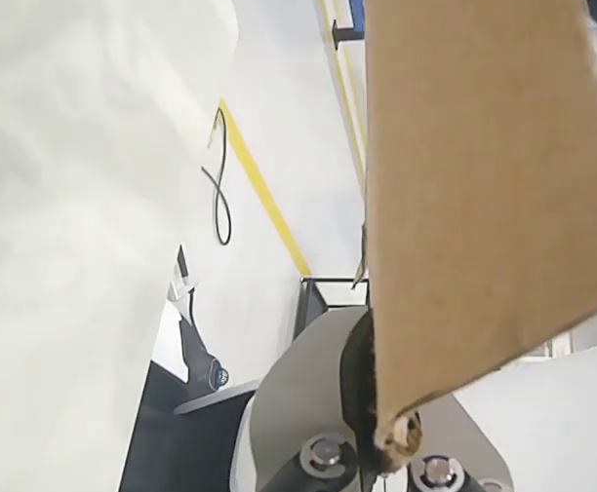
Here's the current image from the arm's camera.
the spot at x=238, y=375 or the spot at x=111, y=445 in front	The spot at x=111, y=445
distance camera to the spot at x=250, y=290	199 cm
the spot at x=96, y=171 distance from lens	38 cm
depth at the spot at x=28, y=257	32 cm
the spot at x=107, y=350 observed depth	37 cm
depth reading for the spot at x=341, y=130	351 cm
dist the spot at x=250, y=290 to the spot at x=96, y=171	163 cm
